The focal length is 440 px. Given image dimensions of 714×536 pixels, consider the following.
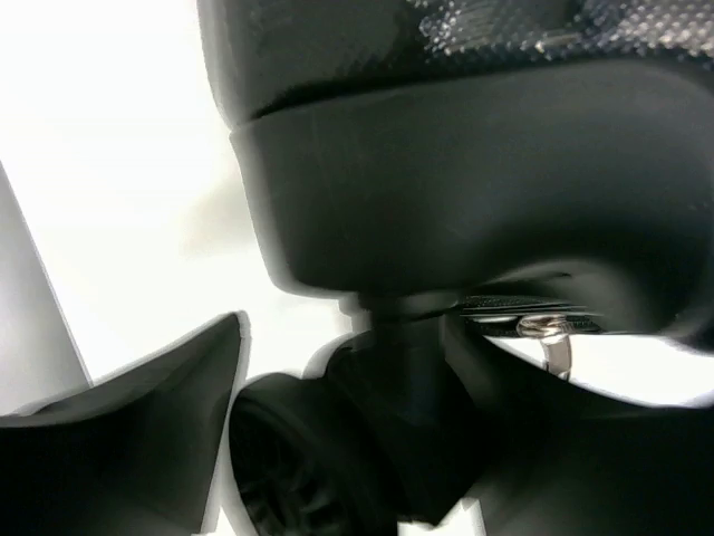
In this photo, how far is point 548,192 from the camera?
0.073 metres

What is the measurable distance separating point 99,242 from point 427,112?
0.952 feet

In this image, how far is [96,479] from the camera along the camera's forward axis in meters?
0.069

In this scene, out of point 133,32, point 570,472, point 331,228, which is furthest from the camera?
point 133,32

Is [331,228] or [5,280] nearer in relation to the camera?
[331,228]

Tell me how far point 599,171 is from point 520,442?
0.050 meters

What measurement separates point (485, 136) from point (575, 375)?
250mm

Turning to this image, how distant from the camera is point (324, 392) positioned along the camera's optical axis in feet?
0.334

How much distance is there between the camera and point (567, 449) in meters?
0.063

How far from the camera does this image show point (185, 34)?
0.266 m

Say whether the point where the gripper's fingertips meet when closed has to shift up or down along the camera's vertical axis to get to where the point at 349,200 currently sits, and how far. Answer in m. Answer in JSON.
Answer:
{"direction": "up", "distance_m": 0.031}

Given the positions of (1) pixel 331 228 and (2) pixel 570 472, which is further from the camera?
(1) pixel 331 228

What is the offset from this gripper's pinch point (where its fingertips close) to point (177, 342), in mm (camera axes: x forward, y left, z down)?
(150, 119, 32)

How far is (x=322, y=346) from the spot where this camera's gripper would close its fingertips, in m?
0.144

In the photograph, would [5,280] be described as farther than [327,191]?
Yes

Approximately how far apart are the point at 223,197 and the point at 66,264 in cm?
12.4

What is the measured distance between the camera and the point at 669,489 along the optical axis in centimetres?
4.7

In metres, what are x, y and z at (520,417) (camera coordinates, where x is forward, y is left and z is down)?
(0.081, -0.030, 0.027)

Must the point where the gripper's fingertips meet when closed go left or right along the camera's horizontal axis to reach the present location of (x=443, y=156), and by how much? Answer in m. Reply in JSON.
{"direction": "right", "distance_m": 0.021}

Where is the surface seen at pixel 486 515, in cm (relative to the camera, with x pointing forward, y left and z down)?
(10.1, -2.9, 5.8)

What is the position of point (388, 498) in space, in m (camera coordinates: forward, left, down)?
(0.091, -0.006, 0.048)

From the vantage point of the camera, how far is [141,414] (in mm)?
82

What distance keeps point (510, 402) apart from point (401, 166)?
5.0 cm

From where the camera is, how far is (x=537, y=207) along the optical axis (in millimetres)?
74

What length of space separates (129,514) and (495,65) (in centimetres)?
10.0

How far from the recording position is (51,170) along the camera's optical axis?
28.8cm

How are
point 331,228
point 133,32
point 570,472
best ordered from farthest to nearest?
point 133,32 → point 331,228 → point 570,472
